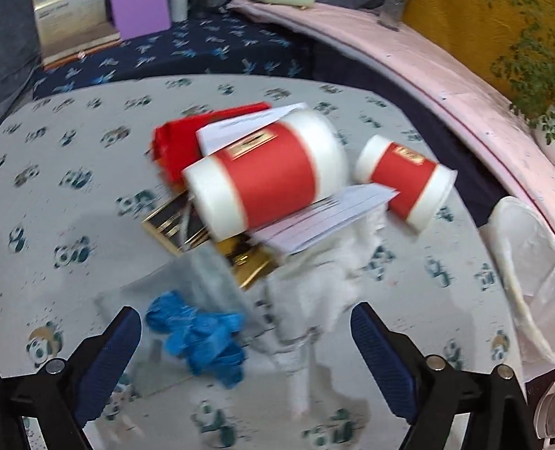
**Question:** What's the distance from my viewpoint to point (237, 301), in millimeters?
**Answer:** I'd say 164 millimeters.

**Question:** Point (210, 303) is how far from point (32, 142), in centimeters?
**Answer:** It comes to 32.7 centimeters.

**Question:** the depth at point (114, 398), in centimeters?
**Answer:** Roughly 12.9 centimeters from the viewpoint.

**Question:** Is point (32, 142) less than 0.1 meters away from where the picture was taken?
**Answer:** nope

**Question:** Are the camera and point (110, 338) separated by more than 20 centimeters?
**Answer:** nope

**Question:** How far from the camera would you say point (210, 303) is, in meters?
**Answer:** I'd say 0.164 meters.

